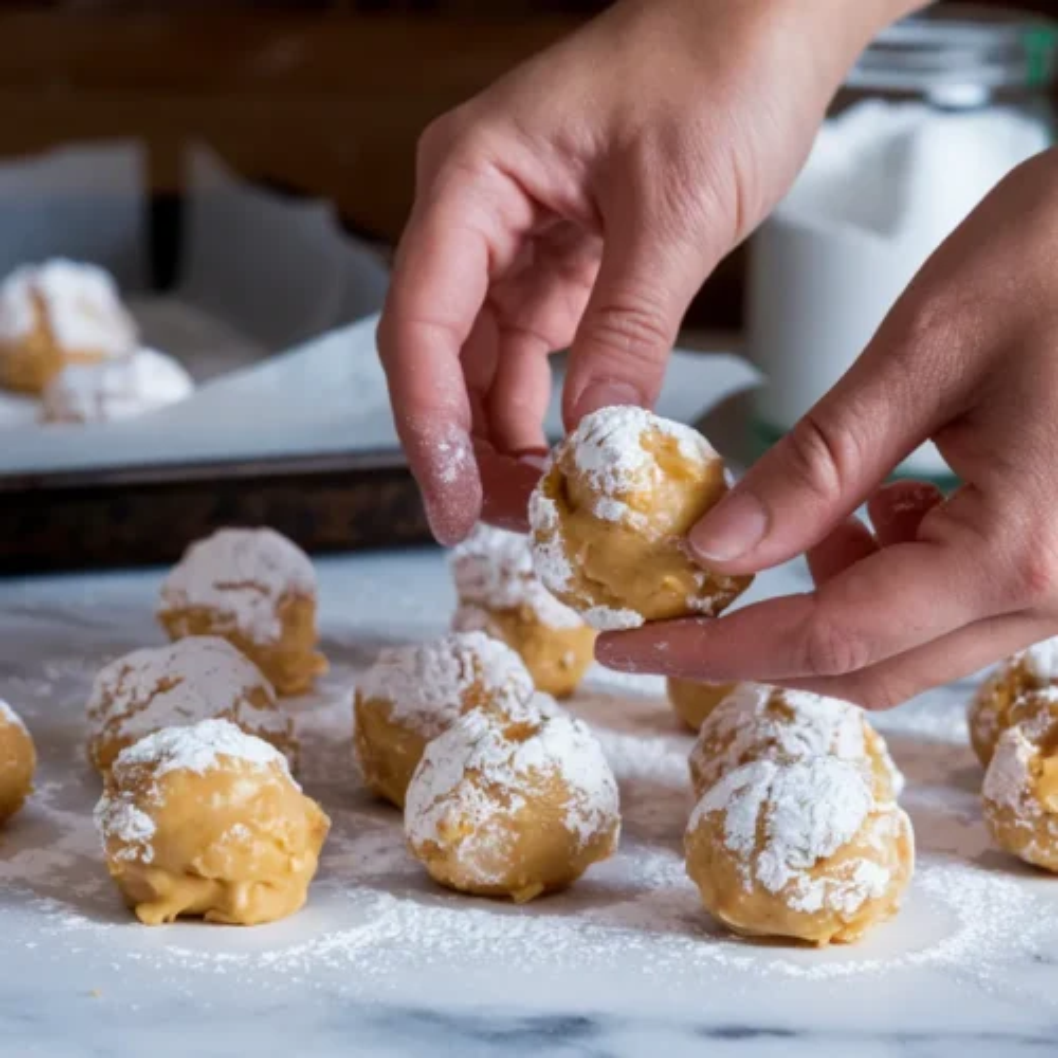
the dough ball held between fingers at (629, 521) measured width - 4 cm
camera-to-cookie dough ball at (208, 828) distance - 52 cm
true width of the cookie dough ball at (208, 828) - 4 cm
